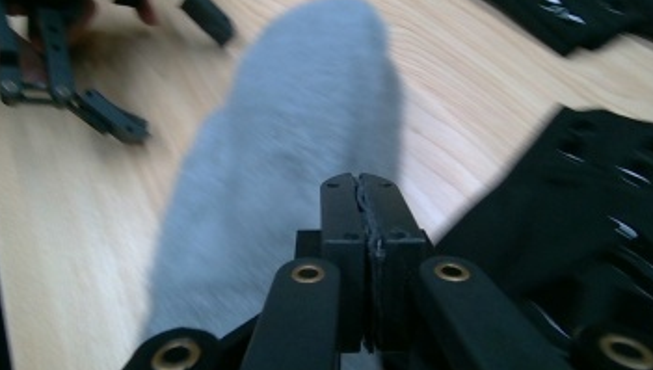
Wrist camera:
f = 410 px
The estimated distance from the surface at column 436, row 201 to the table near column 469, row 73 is 3.9 inches.
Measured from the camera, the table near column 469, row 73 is 10.1 inches away.
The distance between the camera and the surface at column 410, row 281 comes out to 2.9 inches.
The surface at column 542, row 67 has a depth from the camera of 10.1 inches.
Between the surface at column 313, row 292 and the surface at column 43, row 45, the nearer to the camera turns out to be the surface at column 313, row 292.
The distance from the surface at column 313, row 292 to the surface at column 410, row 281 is 0.8 inches.
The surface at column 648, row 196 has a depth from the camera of 7.5 inches.
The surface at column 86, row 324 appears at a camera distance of 7.5 inches.
